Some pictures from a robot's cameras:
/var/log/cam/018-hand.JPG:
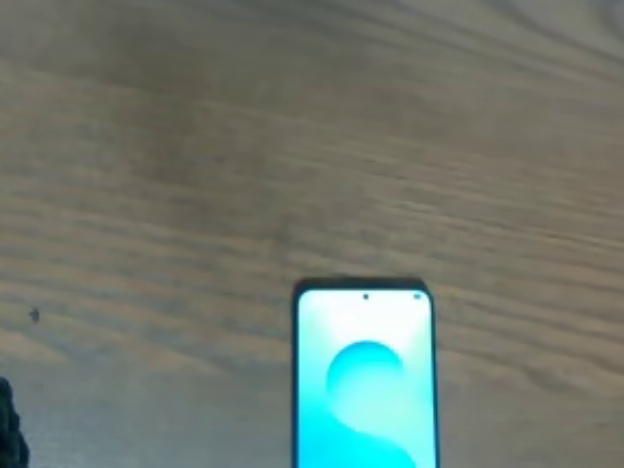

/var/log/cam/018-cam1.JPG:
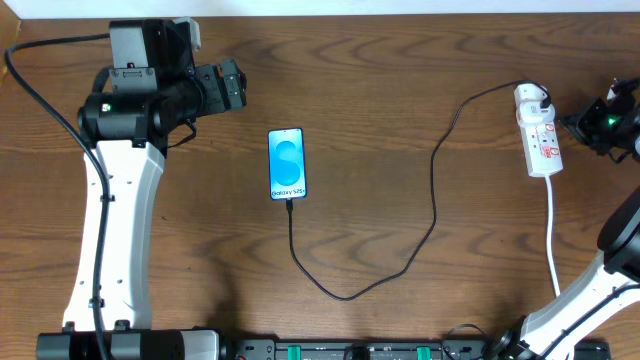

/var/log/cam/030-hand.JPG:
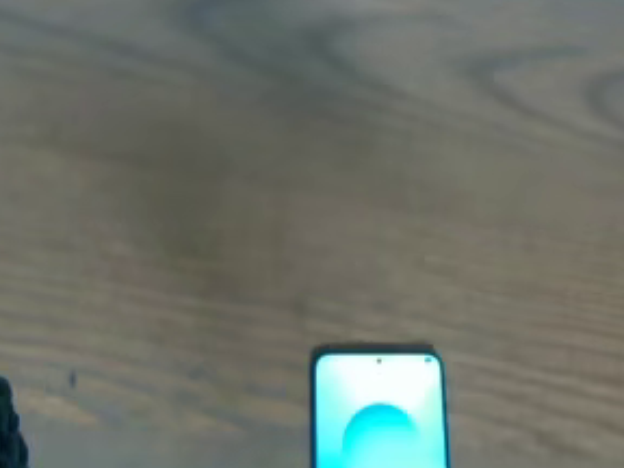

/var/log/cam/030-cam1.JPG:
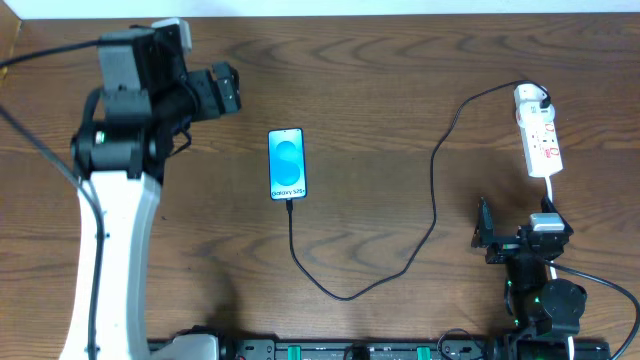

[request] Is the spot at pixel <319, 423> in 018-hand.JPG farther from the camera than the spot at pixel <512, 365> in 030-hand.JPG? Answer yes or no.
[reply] No.
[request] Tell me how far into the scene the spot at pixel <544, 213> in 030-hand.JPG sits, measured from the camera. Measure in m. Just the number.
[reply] 0.451
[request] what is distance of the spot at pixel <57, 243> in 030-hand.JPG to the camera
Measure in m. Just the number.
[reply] 0.389
